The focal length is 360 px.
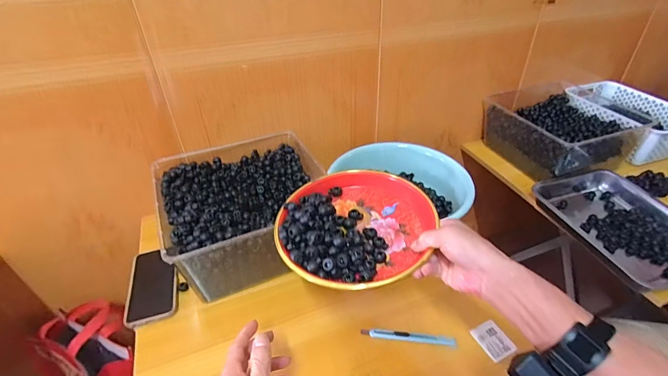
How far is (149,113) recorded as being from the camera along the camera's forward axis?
0.678 metres

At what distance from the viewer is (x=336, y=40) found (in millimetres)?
705

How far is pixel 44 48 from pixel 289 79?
382 mm

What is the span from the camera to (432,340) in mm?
551

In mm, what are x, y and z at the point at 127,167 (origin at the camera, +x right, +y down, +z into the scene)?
(-400, -39, 724)

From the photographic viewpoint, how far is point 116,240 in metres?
0.803

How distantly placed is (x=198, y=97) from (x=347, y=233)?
0.406 m

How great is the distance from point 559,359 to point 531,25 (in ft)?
2.474

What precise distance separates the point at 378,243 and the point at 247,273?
0.267 m

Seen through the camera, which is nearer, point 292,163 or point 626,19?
point 292,163

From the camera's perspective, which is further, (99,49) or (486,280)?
(99,49)

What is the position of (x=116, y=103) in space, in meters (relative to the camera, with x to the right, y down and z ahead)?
(-0.374, -0.147, 0.648)

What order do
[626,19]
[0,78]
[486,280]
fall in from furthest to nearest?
1. [626,19]
2. [0,78]
3. [486,280]

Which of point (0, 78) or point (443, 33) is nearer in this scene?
point (0, 78)

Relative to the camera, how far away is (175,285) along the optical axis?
0.652 meters

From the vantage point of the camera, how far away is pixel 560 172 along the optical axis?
0.793m

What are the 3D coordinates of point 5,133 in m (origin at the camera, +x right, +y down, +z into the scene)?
(-0.534, -0.088, 0.620)

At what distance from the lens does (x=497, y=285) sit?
38.7cm

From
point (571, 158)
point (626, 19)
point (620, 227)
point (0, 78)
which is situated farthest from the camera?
point (626, 19)

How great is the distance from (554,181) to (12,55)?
997mm

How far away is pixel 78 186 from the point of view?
28.26 inches

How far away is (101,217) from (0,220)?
0.515 ft

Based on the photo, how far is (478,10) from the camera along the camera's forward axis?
0.759m
